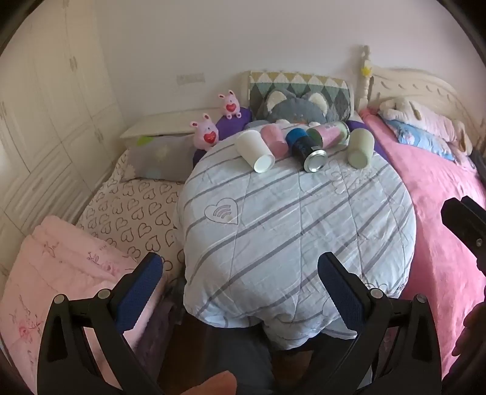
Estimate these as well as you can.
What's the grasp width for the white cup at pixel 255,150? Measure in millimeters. I'd say 61mm.
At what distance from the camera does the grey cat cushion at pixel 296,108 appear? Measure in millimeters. Approximately 929mm.
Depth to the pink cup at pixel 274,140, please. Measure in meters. The camera is 0.424m from the pink cup at pixel 274,140.
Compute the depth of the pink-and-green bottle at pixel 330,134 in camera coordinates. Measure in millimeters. The depth is 430mm.
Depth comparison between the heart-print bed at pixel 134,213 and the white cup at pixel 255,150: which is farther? The heart-print bed is further.
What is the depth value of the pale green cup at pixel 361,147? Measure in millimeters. The pale green cup at pixel 361,147 sits about 375mm away.
